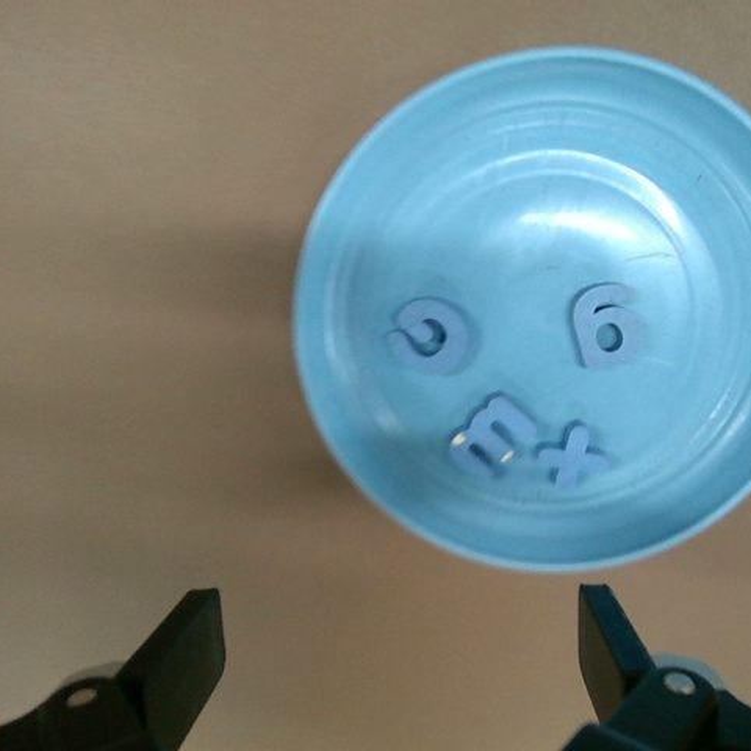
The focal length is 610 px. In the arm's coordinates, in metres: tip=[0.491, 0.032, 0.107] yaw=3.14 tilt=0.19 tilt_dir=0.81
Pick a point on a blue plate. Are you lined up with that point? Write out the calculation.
Blue plate: at (564, 304)
Spot straight below the gripper: (442, 460)
Offset right in the picture ≈ 0.049 m
Offset up in the picture ≈ 0.066 m
Picture right, in the arm's axes = (cos(yaw), sin(yaw)) = (cos(3.14), sin(3.14)) = (-1.000, 0.002)
Picture up, in the arm's axes = (-sin(yaw), cos(yaw)) = (-0.002, -1.000)
Move = offset right * picture right + offset up * picture up = 0.049 * (-1.000, 0.002) + 0.066 * (-0.002, -1.000) = (-0.049, -0.066) m
Target = tip + move = (0.491, 0.032) + (-0.049, -0.066) = (0.442, -0.034) m
Length of the move = sqrt((-0.049)^2 + (-0.066)^2) = 0.082 m
Lined up (within 0.02 m)? 0.082 >= 0.02, so no
